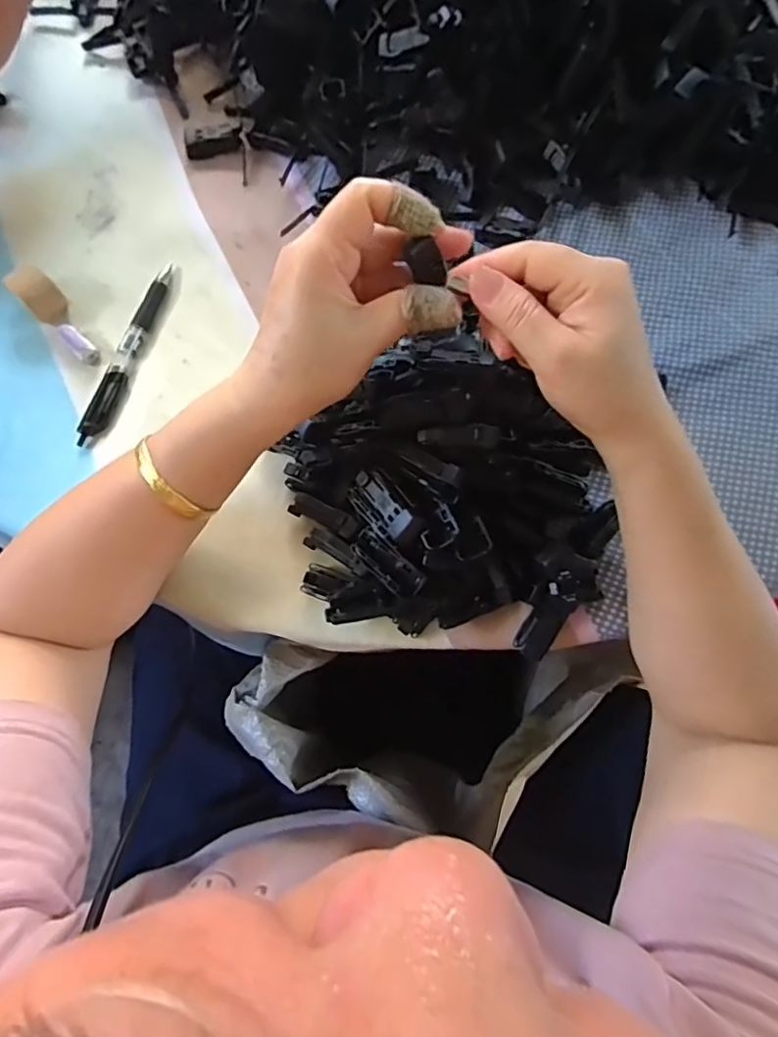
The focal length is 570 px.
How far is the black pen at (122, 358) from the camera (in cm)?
39.5
